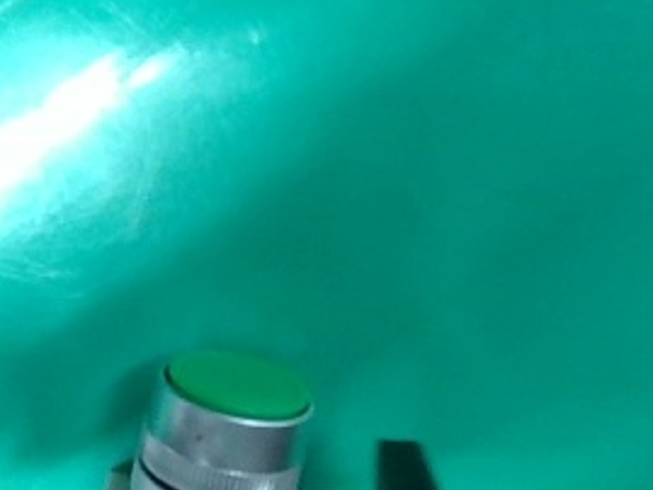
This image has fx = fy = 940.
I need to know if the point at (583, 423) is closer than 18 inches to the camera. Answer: yes
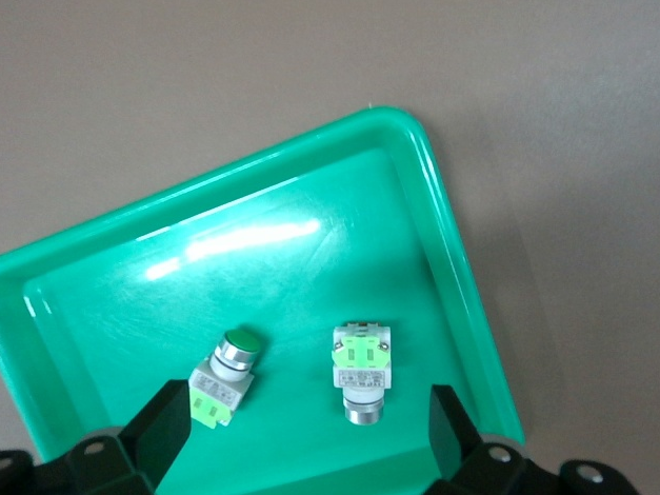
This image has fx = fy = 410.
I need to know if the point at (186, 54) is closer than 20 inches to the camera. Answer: yes
